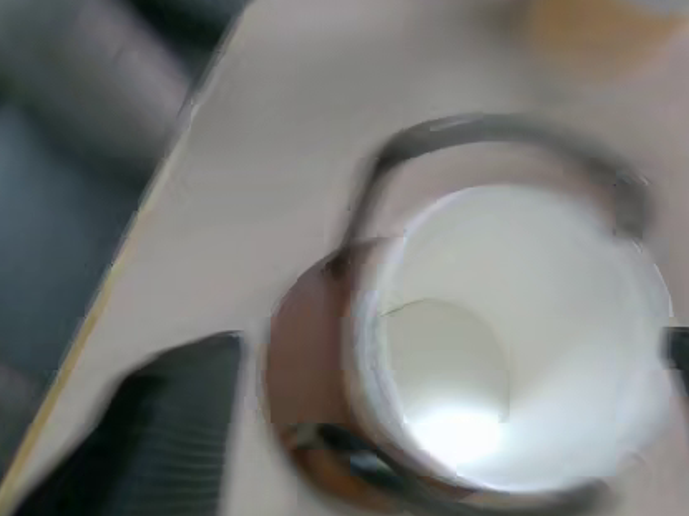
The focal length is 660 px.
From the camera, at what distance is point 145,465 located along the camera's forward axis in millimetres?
67

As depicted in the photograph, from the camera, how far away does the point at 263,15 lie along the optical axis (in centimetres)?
29.2

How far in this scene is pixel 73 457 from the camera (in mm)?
64

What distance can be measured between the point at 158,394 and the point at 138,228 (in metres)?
0.196

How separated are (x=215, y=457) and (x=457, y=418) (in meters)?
0.159

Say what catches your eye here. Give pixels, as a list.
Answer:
- holder (309,390)

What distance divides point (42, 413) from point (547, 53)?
0.249 meters

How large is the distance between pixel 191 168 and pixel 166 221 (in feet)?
0.079

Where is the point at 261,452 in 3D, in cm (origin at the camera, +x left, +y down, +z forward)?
(2.9, 6.9, 23.2)

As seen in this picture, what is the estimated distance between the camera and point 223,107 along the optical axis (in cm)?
27.6

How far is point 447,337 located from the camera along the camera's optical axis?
0.802 ft

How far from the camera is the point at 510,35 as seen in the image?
300mm

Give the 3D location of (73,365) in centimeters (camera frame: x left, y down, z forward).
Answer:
(9.7, 3.9, 24.1)

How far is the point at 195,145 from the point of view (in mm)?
270

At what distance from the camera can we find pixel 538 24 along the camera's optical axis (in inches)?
10.86
